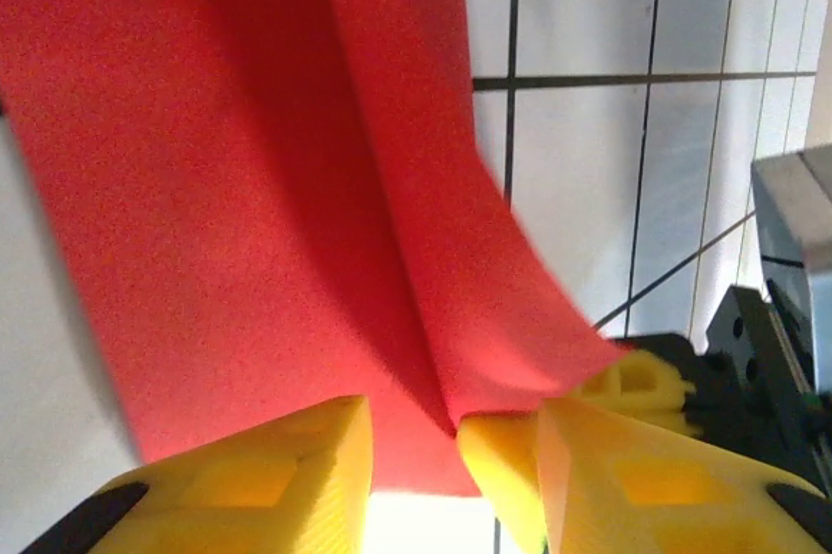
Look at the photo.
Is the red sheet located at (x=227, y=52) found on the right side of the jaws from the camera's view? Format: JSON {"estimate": false}
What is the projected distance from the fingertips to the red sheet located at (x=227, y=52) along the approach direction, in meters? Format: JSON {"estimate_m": 0.031}
